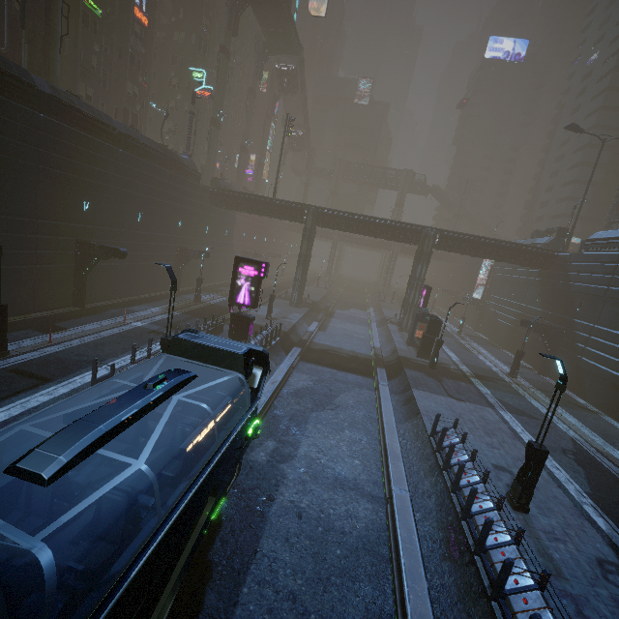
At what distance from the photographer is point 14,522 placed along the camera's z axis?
14.4 ft

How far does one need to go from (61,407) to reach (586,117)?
84995mm

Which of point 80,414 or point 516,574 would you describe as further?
point 516,574

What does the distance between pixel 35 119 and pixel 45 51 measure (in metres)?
8.49

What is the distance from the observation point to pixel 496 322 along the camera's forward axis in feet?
138

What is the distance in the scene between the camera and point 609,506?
12273mm

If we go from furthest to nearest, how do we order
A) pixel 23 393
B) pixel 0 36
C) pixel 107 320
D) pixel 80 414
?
pixel 0 36
pixel 107 320
pixel 23 393
pixel 80 414

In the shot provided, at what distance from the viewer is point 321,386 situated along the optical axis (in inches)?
801

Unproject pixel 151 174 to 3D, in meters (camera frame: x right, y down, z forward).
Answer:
(-14.11, -12.04, 27.61)

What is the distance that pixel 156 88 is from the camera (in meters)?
44.4

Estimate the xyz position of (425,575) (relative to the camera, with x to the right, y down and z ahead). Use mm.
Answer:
(3122, 7197, 8359)

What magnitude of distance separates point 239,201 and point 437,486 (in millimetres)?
34441

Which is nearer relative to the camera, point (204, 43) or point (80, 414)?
point (80, 414)

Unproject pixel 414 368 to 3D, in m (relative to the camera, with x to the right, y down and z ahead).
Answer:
(8.26, 4.61, 24.38)

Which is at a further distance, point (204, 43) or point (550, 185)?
point (550, 185)

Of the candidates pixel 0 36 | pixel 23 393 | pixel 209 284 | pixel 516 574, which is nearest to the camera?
pixel 516 574

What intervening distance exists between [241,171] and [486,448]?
2136 inches

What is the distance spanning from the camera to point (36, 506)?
4.55m

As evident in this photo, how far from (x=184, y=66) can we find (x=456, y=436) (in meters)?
56.9

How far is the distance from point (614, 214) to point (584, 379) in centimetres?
3058

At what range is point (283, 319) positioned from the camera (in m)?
31.2

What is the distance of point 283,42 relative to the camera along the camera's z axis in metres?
49.4

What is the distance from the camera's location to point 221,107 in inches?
1727
